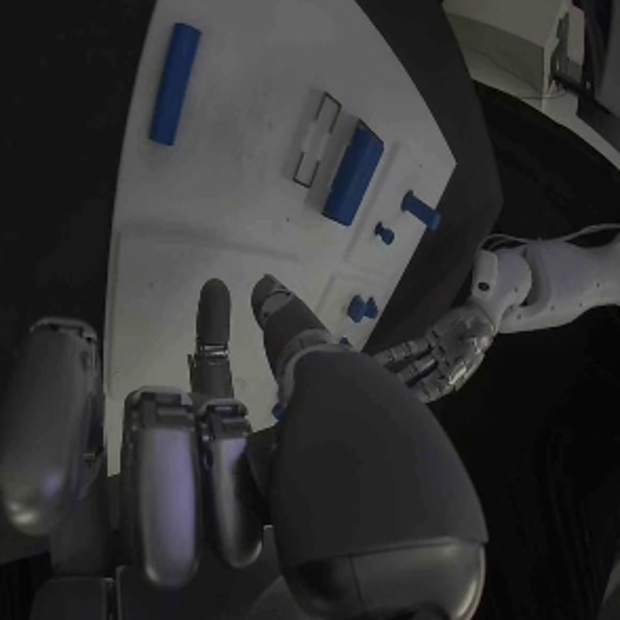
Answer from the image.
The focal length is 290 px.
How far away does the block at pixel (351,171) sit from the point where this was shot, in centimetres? 21.4 centimetres
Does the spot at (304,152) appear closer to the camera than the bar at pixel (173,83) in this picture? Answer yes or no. no
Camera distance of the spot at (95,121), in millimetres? 109 millimetres
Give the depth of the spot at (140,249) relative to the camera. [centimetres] 14.6 centimetres
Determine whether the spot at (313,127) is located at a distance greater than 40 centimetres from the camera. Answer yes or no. no
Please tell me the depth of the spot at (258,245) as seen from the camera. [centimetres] 22.0 centimetres
